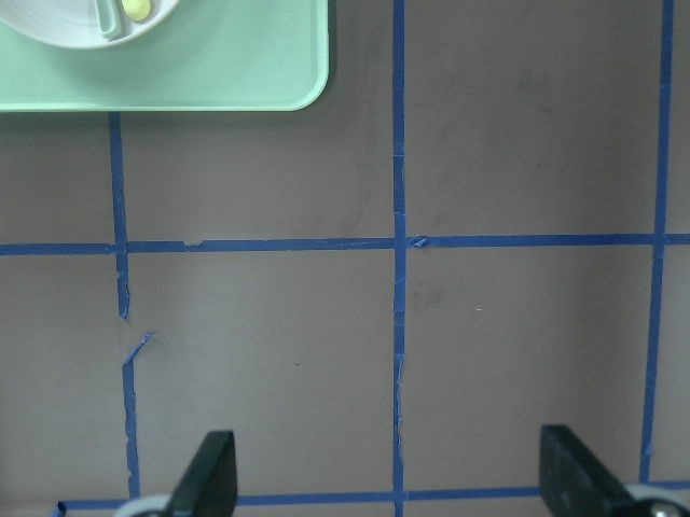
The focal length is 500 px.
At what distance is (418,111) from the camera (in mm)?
430

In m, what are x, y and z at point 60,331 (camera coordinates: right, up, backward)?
(-0.251, -0.062, -0.438)

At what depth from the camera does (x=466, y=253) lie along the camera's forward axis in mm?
446

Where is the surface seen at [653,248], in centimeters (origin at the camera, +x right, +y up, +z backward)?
(27.8, 1.1, -45.2)

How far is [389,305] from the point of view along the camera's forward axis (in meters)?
0.448

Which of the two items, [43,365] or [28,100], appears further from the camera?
[43,365]

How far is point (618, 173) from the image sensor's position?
44.3 centimetres

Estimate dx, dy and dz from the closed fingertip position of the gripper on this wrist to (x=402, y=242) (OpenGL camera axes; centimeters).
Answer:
(3.7, 7.3, -28.2)

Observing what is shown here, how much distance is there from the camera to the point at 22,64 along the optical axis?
410 mm

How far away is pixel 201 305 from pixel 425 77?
27.7 cm

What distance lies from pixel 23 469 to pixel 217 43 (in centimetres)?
41.5

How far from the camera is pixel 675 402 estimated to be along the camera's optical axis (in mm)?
469

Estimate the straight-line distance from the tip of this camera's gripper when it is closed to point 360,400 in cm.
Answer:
30.4

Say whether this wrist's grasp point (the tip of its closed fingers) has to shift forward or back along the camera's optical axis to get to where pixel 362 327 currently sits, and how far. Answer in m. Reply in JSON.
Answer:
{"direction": "forward", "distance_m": 0.289}

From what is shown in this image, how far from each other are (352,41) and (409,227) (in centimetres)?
16.5

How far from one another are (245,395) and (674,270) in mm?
407

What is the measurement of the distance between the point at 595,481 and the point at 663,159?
1.386ft

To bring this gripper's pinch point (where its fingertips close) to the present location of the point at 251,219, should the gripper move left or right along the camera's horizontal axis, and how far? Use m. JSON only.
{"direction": "left", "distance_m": 0.094}

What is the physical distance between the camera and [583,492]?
4.66 inches

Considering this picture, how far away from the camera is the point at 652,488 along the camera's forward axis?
0.478 meters

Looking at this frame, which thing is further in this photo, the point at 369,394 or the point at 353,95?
the point at 369,394

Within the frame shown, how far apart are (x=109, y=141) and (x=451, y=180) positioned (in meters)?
0.294

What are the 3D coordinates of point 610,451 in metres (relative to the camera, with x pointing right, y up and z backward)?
(0.250, -0.182, -0.472)

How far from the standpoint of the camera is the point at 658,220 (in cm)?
44.9
